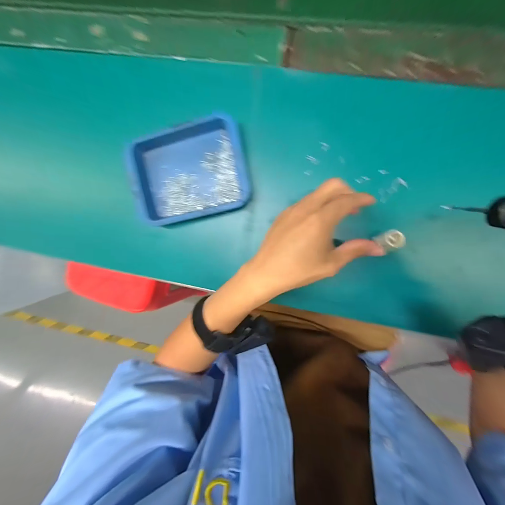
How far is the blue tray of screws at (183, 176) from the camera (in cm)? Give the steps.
Opposite edges: (135, 183), (245, 157)
Actual size ≈ 15.4 cm
Apparent size = sqrt((245 - 135)^2 + (183 - 157)^2) = 113 px
Focal length ≈ 220 px
Depth = focal length * actual size / apparent size = 220 * 15.4 / 113 = 30.0 cm
